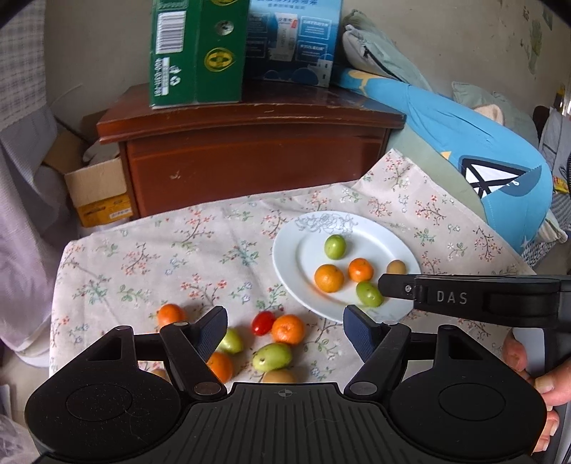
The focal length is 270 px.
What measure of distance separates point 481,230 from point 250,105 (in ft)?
1.241

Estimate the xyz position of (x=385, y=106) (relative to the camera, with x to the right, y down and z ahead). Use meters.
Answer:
(0.191, -0.269, 0.436)

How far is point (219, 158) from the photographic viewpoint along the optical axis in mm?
356

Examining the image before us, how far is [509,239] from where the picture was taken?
0.290 meters

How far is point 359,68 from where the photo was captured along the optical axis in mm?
522

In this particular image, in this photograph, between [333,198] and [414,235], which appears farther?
[333,198]

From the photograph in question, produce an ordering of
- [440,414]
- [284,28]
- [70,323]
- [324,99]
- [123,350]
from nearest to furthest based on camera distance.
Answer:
[440,414] < [123,350] < [70,323] < [324,99] < [284,28]

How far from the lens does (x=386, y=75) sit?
1.489 feet

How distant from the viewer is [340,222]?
40.7 centimetres

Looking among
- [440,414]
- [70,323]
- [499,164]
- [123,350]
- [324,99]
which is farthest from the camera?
[324,99]

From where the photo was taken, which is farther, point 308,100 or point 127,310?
point 308,100

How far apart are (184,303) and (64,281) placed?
0.184 meters

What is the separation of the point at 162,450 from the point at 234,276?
281 mm

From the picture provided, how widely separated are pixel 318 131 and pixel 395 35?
0.693 meters

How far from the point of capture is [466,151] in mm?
327

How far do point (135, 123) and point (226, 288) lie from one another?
0.229 meters

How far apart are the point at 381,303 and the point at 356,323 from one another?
0.191 metres

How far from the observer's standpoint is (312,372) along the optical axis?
24.0 centimetres

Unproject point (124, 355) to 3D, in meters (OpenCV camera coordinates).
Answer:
(-0.052, 0.034, 0.068)

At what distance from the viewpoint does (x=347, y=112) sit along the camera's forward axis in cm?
36.8

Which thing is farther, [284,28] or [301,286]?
[284,28]

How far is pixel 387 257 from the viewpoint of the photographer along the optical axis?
37.0 centimetres

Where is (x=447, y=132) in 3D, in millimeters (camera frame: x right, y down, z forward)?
(264, -188, 349)
